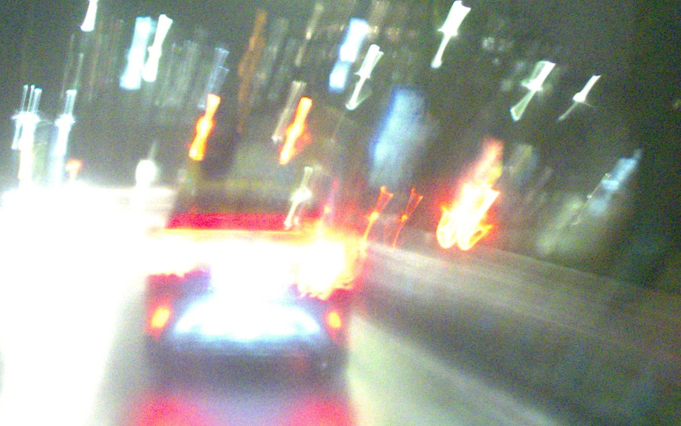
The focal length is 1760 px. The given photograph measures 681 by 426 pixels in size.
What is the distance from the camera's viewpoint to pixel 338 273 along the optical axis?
537 inches

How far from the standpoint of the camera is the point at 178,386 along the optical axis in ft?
44.2

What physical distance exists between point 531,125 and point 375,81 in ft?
83.8

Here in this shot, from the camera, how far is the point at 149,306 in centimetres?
1346

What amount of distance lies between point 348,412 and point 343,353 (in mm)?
455

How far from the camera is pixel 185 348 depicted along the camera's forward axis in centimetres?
1348

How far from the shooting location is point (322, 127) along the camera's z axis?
1395 inches

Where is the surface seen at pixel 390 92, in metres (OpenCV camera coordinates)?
(0.97, -2.33, 34.45)

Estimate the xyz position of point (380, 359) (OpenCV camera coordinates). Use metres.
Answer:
(0.31, 1.13, 13.64)

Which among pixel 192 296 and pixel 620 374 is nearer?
pixel 192 296

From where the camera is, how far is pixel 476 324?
67.7 feet

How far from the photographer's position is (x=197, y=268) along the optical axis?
13.5 meters

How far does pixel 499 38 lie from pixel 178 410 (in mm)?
15480

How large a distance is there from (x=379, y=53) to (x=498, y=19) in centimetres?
1154

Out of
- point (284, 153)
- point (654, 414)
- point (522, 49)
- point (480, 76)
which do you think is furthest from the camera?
point (480, 76)

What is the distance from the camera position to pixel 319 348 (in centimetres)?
1357

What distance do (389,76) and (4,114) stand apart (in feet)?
93.1

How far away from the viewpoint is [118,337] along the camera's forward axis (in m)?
13.5

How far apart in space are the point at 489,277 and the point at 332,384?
4556 mm

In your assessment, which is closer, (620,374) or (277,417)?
(277,417)

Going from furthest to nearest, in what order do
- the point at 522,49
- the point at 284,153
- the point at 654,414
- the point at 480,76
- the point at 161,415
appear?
the point at 480,76
the point at 284,153
the point at 522,49
the point at 161,415
the point at 654,414

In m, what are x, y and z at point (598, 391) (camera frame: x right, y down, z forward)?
(1.99, 1.37, 13.65)

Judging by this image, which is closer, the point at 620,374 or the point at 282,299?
the point at 282,299
